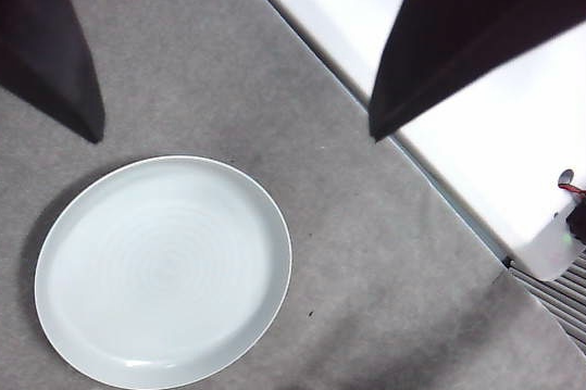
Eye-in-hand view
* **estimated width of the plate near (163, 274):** 18.5 cm
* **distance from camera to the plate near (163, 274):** 36.3 cm
